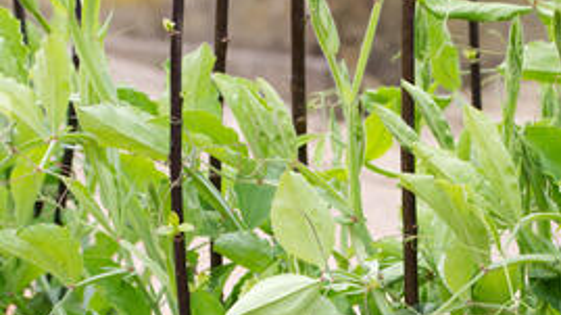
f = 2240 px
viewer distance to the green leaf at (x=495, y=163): 1.7 m
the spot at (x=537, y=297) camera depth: 1.8 m
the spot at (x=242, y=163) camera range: 1.9 m
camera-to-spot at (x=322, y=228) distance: 1.7 m
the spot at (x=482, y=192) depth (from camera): 1.7 m
